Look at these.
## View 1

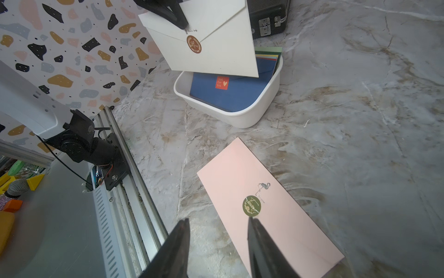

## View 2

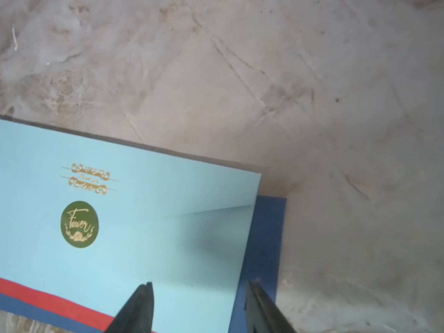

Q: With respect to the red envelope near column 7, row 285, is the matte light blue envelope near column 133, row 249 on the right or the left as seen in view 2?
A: right
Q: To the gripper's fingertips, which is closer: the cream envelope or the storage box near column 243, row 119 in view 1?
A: the storage box
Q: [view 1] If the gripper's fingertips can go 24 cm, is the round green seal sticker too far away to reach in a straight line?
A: no
